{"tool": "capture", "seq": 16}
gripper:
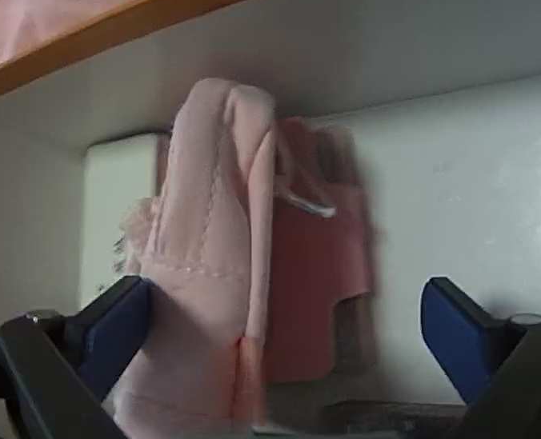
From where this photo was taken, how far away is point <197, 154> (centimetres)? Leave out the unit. 15.2
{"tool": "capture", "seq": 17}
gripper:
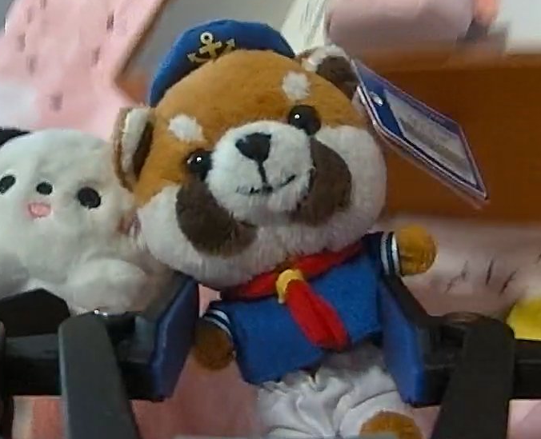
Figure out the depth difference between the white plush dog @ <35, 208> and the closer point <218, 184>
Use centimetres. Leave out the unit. 4.4
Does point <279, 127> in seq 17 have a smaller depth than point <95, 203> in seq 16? yes
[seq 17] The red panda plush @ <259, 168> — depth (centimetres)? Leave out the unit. 12.3
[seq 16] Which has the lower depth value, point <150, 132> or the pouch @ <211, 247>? pouch @ <211, 247>
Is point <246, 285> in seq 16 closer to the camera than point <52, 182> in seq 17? yes
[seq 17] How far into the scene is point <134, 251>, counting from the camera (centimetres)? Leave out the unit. 17.3
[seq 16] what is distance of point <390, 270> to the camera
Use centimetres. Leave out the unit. 22.9
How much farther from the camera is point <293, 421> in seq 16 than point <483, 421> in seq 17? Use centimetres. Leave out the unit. 17.5
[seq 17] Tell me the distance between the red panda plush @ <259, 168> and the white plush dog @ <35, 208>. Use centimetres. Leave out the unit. 8.3
